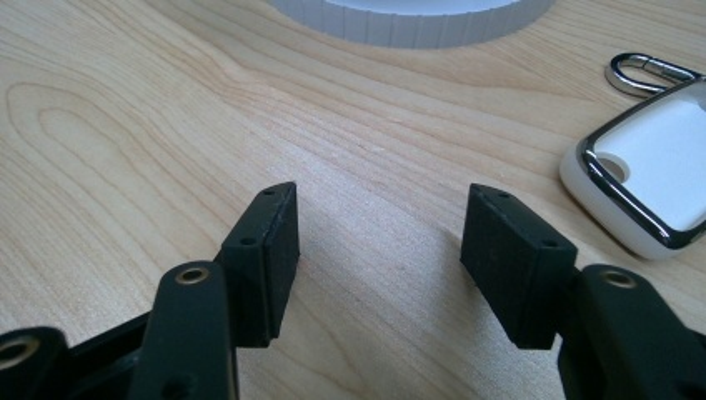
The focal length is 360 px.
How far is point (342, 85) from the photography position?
0.468 feet

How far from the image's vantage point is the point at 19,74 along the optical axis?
0.476 feet

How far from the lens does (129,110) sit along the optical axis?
0.136m

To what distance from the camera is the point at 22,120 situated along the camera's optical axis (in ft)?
0.437

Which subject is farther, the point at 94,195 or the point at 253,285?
the point at 94,195

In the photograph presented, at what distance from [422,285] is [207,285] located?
0.063 m

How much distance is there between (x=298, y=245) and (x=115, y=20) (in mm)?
142

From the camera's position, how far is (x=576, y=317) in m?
0.063

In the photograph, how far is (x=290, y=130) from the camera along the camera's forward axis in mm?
132

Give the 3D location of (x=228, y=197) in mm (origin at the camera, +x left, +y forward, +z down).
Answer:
(40, 118, -1)

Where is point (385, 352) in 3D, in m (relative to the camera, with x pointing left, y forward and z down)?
(-0.009, 0.095, 0.040)

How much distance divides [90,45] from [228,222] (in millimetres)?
111

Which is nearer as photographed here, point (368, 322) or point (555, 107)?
point (368, 322)

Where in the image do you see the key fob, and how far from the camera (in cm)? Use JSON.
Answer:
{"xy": [650, 170], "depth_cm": 11.0}

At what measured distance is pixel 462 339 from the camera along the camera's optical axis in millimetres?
97

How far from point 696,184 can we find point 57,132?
0.213 meters

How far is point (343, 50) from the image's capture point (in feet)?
0.501
